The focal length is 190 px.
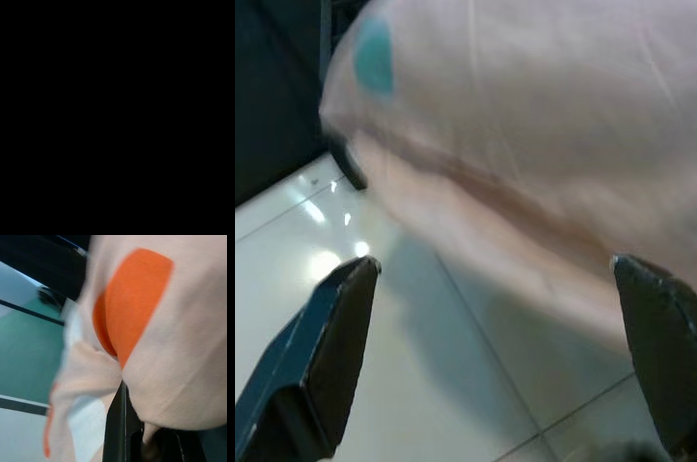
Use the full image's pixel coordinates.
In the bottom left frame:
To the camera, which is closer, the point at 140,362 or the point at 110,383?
the point at 140,362

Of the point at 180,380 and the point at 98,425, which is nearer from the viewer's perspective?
the point at 180,380

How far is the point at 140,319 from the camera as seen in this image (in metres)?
0.059

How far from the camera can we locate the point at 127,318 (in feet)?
0.207

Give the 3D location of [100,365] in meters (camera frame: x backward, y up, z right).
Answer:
(-0.116, -0.010, -0.008)

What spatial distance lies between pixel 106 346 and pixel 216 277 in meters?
0.057

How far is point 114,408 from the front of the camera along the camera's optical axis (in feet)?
0.251

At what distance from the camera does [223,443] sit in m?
0.084

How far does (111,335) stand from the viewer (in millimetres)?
78

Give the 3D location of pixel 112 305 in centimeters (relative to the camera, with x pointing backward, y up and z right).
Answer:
(-7.3, 1.7, 0.0)

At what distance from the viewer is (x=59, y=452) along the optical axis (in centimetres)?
12.3

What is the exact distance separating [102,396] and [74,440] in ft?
0.103

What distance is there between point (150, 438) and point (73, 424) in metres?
0.072

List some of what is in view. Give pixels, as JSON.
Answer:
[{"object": "pillow cloth", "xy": [203, 352]}]

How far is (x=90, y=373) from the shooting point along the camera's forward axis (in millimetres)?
118

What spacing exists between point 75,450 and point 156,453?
67mm

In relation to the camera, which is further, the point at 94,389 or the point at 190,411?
the point at 94,389

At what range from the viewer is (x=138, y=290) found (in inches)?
2.39
